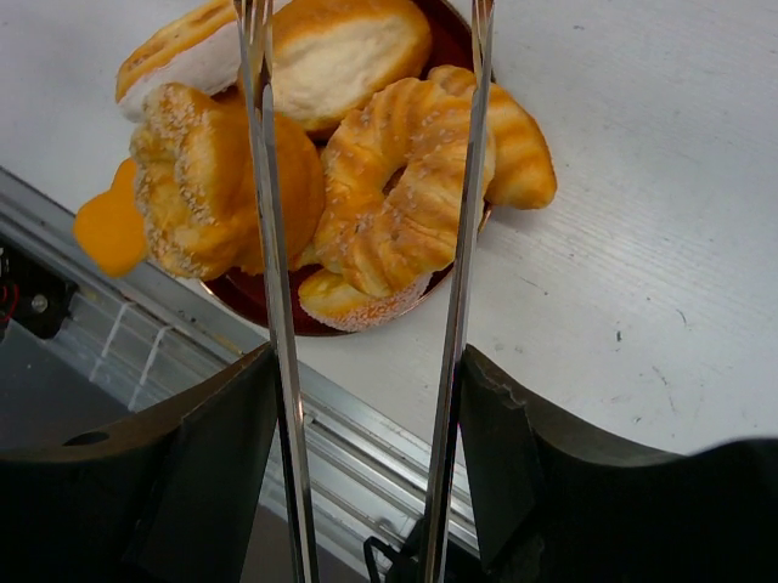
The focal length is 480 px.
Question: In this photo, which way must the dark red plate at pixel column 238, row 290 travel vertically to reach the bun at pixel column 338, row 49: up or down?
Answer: up

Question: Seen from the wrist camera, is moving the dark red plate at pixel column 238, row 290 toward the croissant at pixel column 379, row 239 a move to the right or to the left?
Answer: right

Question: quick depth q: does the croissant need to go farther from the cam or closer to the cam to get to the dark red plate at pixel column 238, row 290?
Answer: farther

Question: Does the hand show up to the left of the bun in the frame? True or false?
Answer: false

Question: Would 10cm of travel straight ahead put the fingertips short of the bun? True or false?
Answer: true

